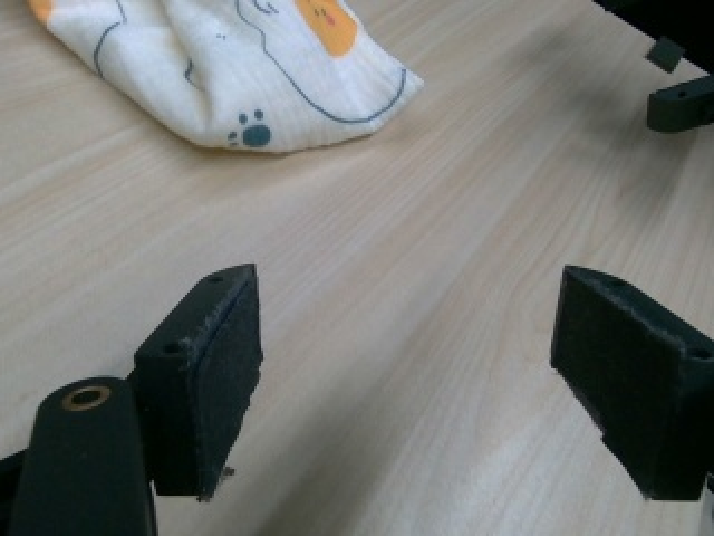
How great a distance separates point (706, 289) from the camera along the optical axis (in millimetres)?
213

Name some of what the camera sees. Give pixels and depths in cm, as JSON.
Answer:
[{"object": "cloth", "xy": [228, 68], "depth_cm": 16.1}]

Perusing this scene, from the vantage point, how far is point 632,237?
21.9cm

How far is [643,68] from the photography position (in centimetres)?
32.5

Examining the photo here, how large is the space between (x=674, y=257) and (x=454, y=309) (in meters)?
0.127

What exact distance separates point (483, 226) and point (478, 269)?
2.2cm

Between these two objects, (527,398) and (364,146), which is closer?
(527,398)

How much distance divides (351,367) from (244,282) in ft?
0.205

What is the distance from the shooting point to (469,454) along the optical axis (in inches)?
5.52

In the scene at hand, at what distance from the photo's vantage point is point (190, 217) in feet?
0.522

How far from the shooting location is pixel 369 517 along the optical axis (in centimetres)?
12.3

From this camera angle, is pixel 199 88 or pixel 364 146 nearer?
pixel 199 88

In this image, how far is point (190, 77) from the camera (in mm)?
172

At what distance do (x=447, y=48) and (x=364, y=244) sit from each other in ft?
0.513

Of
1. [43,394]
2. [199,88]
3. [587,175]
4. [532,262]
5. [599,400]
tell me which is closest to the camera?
[599,400]

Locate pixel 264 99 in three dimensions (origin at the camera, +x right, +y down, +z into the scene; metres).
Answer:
(-0.031, -0.057, 0.163)

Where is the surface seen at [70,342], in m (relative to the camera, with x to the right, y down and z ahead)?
(-0.075, 0.020, 0.128)

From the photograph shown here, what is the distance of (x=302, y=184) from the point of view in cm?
18.1
